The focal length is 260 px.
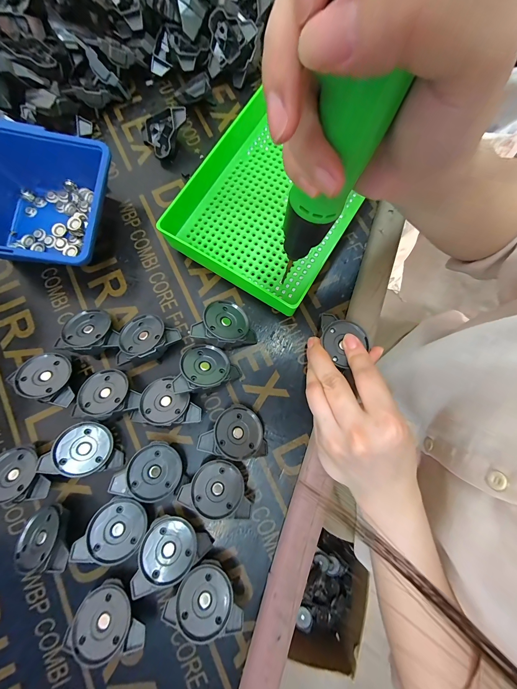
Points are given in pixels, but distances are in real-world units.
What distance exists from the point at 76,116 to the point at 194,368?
1.017 ft

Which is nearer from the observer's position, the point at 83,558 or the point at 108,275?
the point at 83,558

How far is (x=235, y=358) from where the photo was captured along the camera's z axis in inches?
9.88

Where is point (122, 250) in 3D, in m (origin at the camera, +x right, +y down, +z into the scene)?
(-0.142, -0.098, 0.272)

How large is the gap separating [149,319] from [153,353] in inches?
1.41

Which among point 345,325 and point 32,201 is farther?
point 32,201

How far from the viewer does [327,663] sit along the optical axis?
1.886ft

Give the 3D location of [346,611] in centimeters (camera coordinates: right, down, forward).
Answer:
(21.7, 65.7, 64.2)

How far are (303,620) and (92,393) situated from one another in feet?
2.597

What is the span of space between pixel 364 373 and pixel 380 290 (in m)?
0.101

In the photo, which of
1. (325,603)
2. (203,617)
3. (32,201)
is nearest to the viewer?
(203,617)

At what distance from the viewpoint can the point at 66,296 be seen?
264 mm

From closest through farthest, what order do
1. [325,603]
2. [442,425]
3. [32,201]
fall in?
[442,425]
[32,201]
[325,603]

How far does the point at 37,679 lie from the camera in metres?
0.207

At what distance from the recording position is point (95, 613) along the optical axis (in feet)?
0.652

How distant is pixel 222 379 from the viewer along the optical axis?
0.744ft

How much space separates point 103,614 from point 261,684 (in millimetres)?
133

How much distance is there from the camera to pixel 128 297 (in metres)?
0.264

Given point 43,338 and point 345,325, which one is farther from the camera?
point 43,338

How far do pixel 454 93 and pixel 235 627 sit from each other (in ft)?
1.071

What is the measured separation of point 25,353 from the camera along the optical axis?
25.3cm

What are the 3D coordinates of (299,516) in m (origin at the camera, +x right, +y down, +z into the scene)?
(0.035, 0.146, 0.221)

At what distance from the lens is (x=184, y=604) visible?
19.7 cm
